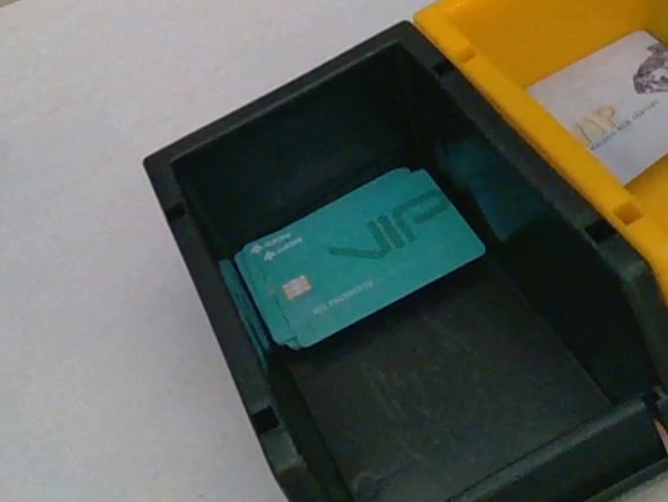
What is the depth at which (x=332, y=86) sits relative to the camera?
0.916ft

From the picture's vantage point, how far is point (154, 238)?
355 millimetres

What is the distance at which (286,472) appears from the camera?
0.636 feet

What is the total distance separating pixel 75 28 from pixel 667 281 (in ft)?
1.370

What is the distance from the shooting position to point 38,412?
1.028 feet

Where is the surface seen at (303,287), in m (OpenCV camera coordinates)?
(-0.013, 0.015, 0.302)

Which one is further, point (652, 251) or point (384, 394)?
point (384, 394)

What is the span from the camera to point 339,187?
1.045 ft

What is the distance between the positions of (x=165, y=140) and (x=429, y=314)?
0.188 meters

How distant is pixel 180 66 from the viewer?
42.7 centimetres

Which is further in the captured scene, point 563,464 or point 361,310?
point 361,310

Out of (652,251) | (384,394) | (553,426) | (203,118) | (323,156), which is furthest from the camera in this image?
(203,118)

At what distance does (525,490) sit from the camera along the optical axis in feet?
0.693

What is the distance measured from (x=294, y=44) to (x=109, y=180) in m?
0.131

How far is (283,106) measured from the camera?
27.6 cm

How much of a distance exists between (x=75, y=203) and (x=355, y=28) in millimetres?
186

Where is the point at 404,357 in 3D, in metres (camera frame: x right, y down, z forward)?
(0.028, 0.042, 0.285)

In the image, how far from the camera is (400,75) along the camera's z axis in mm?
288

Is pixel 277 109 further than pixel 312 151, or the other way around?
pixel 312 151

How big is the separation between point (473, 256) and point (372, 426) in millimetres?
79

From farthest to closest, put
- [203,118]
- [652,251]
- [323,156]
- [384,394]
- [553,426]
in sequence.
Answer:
[203,118], [323,156], [384,394], [553,426], [652,251]

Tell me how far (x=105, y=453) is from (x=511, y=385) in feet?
0.550

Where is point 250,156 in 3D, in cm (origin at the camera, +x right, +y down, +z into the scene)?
(-3.4, -3.8, 28.6)
